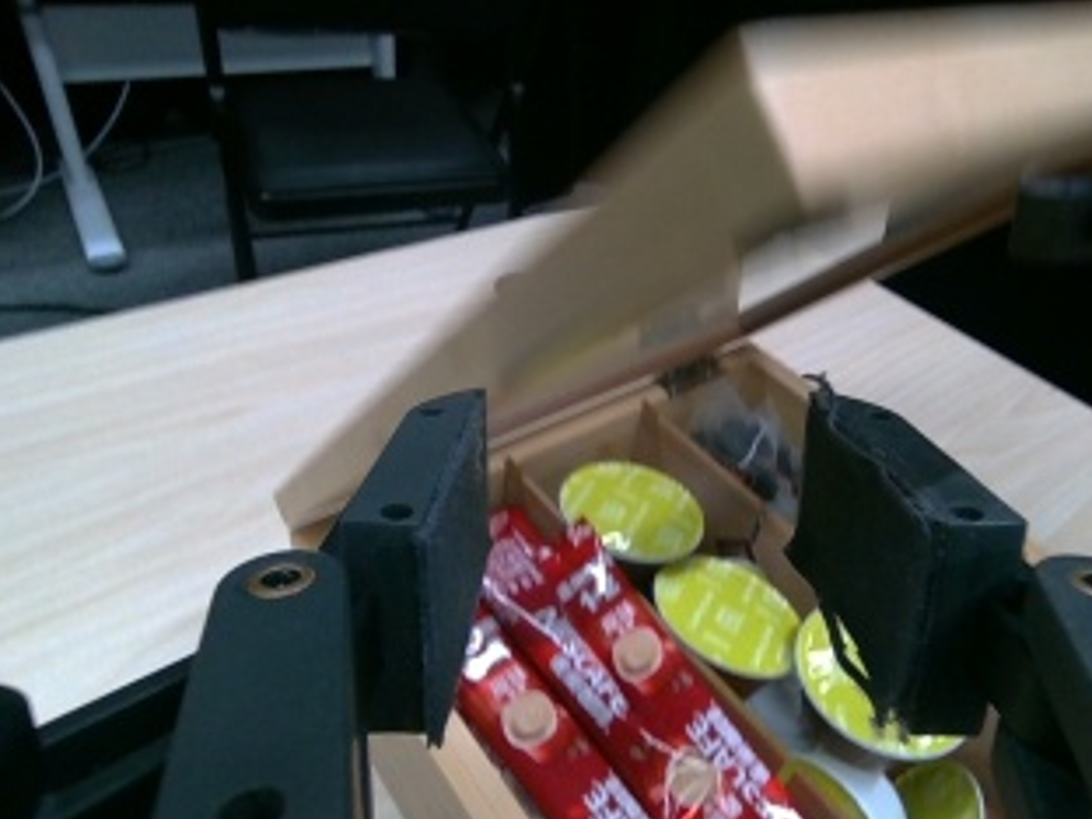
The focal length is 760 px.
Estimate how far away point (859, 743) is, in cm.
21.2
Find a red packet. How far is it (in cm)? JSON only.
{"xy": [516, 715], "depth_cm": 20.9}
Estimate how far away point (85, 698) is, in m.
0.27
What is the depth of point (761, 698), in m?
0.26
